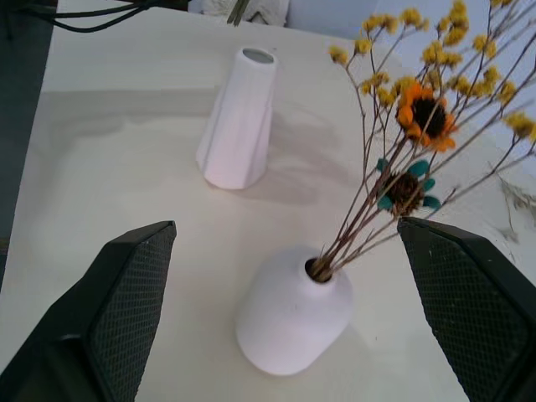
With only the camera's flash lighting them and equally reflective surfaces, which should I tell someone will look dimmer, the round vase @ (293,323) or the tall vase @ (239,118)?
The tall vase
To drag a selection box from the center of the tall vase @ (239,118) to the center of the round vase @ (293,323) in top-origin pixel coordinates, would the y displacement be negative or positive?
Positive
